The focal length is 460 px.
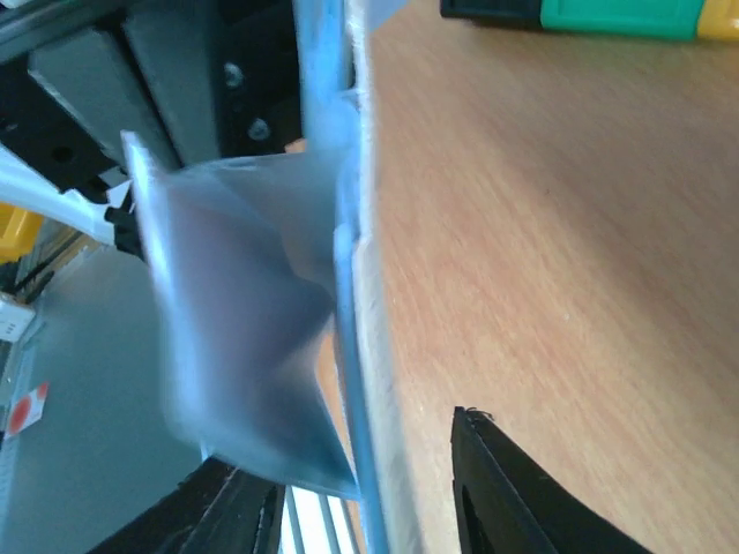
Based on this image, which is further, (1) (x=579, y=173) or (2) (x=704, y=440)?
(1) (x=579, y=173)

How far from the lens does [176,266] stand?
2.61 inches

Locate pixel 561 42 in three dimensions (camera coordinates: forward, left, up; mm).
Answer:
(400, -174, 206)

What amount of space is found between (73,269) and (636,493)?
2.686 ft

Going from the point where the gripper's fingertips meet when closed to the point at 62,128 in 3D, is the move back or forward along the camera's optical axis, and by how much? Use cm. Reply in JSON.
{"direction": "forward", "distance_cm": 3.9}

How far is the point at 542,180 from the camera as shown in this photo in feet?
1.153

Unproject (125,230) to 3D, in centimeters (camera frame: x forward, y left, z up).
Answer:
(36.4, 19.4, 3.5)

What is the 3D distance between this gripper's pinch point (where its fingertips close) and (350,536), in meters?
0.265

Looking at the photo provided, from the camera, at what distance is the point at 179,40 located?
108mm

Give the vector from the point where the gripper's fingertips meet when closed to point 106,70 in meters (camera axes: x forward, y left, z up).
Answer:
(0.012, 0.063, 0.082)

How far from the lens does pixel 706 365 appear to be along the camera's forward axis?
0.813 ft

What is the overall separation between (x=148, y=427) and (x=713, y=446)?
0.481 m

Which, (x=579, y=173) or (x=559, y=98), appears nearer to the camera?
(x=579, y=173)

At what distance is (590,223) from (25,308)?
837mm

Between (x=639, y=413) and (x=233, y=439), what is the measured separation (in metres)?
0.260

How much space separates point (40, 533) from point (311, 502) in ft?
1.219

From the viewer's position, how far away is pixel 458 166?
0.403 metres

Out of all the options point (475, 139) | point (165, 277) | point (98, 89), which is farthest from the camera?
point (475, 139)

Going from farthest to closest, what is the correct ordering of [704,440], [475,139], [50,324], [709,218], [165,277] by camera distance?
[50,324], [475,139], [709,218], [704,440], [165,277]

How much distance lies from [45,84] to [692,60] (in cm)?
39.8

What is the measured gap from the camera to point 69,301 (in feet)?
2.304

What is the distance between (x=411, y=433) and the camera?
0.323 metres

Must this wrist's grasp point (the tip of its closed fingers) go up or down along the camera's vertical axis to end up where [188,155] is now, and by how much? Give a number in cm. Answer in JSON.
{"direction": "up", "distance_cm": 6.1}

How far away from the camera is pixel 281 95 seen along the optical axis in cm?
15.6

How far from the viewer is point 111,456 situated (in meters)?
0.488

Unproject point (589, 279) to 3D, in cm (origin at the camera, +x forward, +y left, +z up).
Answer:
(30.1, -14.9, -0.4)

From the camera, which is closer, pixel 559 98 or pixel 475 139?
pixel 559 98
